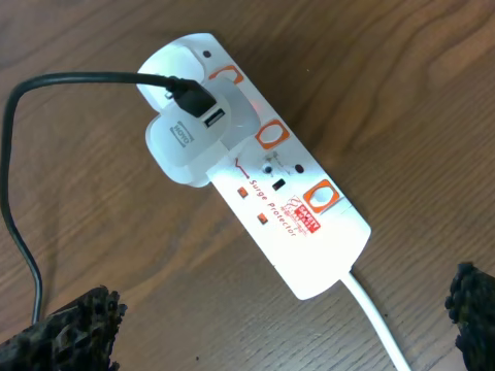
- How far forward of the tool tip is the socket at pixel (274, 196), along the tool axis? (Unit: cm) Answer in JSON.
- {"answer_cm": 12.7}
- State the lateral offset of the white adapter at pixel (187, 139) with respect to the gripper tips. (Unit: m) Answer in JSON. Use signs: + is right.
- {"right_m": -0.050}
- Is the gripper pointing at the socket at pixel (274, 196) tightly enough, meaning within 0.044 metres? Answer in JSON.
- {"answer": true}
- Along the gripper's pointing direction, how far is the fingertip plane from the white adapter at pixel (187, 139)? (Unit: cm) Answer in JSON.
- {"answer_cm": 12.0}
